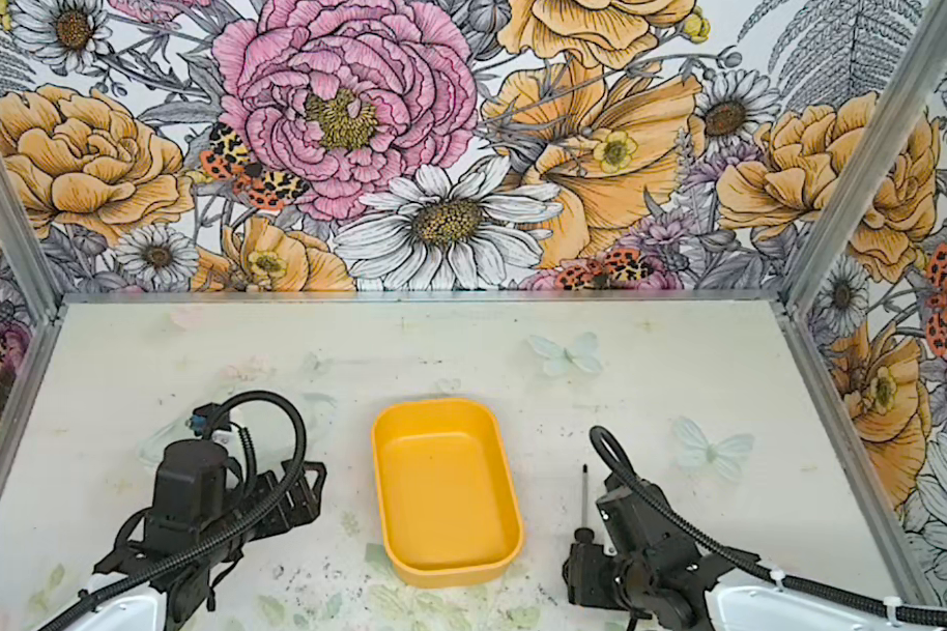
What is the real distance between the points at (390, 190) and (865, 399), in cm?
73.9
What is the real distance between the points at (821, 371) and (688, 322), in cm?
21.7
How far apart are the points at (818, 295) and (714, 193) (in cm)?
26.7
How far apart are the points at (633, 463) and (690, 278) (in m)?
0.555
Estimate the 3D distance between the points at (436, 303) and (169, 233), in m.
0.426
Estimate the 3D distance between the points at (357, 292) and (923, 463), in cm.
81.9
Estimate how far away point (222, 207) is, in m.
1.154
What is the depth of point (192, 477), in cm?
66.7
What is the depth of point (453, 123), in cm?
105.0
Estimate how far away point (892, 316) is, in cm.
105.4
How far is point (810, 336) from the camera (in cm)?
125.6
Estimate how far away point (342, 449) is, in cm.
106.1
